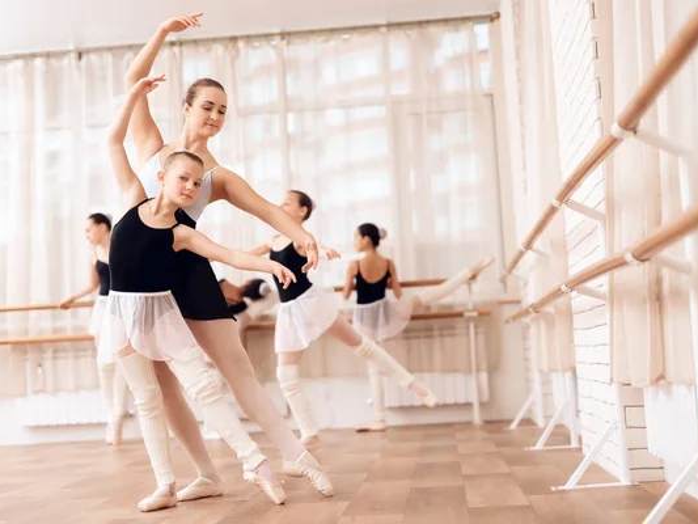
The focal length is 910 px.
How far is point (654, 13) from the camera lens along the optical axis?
7.49 ft

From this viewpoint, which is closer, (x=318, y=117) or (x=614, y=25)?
(x=614, y=25)

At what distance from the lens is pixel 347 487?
3.14 meters

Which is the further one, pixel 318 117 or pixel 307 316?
pixel 318 117

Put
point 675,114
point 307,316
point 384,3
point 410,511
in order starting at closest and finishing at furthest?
point 675,114 → point 410,511 → point 307,316 → point 384,3

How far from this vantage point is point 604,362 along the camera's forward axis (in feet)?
10.7

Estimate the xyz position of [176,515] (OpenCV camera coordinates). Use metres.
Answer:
(-0.52, 0.77, 2.76)

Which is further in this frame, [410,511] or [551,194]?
[551,194]

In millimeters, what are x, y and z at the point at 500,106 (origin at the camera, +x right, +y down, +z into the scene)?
(1080, -1103, 6458)

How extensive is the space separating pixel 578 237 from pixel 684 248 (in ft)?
5.12

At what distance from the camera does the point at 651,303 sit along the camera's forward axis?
2.26 metres

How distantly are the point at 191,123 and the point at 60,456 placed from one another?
2881 millimetres

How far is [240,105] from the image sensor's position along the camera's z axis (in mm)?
6593

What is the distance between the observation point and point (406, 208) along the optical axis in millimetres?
6367

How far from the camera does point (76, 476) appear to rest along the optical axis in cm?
408

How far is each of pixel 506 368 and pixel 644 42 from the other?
4.21 meters

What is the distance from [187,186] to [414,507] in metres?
1.19

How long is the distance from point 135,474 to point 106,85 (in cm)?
363

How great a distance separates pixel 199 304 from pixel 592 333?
149 centimetres

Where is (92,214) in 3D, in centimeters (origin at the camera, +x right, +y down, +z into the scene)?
(-173, -32, 611)

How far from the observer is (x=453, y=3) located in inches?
247

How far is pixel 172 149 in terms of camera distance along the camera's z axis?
3.12 metres

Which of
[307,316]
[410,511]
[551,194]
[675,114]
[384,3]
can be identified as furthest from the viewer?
[384,3]
